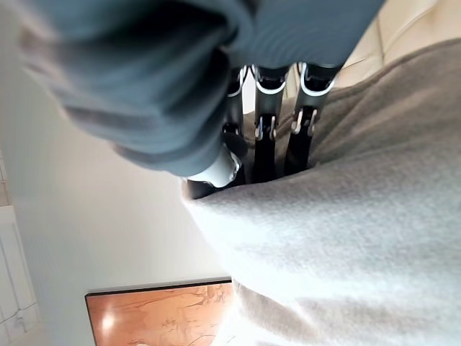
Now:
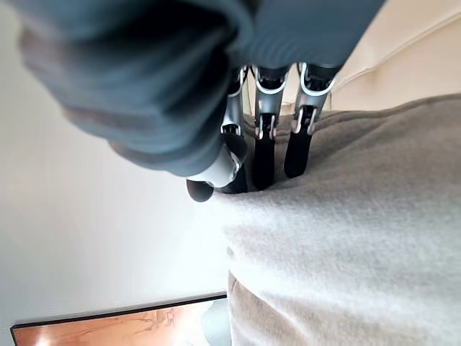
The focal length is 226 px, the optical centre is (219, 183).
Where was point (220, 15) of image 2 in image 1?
on the gripper
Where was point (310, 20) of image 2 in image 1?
on the gripper
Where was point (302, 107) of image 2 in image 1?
on the gripper
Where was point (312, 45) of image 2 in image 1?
on the gripper
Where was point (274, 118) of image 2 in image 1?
on the gripper
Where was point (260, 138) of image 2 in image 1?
moved
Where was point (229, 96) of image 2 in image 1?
on the gripper
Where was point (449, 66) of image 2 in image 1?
out of view
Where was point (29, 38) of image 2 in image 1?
on the gripper
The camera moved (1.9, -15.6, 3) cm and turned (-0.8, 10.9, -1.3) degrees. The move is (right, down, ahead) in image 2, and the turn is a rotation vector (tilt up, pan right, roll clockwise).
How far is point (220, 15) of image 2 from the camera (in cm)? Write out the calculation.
Match in image 1: it moves with the camera, so can't triangulate
Depth by eye ≈ 5.3 cm
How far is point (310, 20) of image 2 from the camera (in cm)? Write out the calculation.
Match in image 1: it moves with the camera, so can't triangulate
Depth by eye ≈ 6.0 cm
